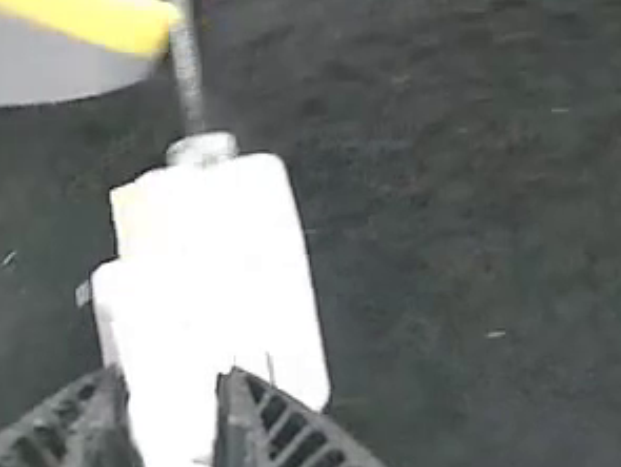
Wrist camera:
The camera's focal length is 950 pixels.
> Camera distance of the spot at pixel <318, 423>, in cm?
11.4 cm, roughly.
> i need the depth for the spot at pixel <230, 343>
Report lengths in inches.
Roughly 6.2 in from the viewpoint.
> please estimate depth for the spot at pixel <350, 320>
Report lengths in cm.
About 18.7 cm from the camera.
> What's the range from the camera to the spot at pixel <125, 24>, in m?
Around 0.127 m.
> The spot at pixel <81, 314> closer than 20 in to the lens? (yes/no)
Yes.
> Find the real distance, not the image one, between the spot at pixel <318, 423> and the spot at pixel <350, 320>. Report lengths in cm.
Around 7.4 cm, point to point.
